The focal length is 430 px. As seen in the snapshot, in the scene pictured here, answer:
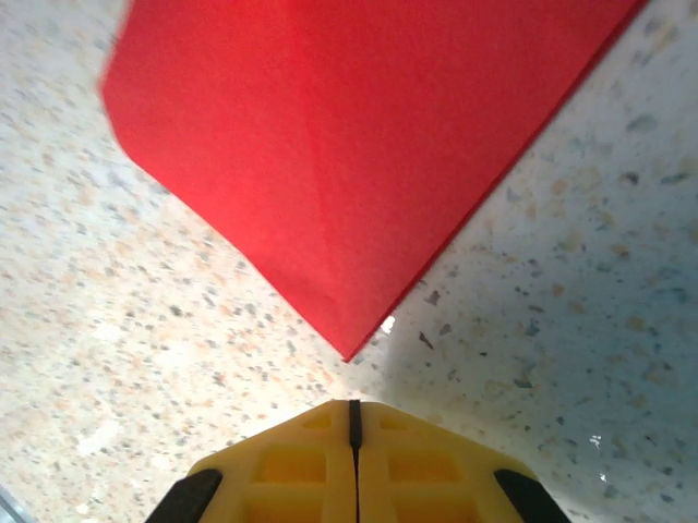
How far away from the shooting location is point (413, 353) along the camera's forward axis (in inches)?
3.72

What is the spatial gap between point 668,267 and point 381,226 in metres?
0.050

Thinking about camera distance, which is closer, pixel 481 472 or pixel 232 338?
pixel 481 472

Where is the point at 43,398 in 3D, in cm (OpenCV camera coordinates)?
(-13.6, 5.9, 18.7)

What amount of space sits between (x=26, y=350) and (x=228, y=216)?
0.463ft

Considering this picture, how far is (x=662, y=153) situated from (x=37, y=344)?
21.7 centimetres

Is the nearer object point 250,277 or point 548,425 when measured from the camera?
point 548,425

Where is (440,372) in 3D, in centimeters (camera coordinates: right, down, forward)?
(1.9, 2.3, 9.3)

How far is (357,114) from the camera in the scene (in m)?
0.085

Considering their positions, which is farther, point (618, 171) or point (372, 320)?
point (372, 320)

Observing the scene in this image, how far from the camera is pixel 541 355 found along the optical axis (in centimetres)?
8.2

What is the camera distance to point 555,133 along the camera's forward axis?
0.232ft

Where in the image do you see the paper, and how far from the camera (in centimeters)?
(339, 143), 8.9 centimeters

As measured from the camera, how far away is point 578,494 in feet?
0.280

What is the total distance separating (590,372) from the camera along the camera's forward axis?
0.078m

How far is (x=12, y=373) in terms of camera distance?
7.71 inches

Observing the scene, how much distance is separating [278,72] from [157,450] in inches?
5.42

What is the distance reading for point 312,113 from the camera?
0.296 ft
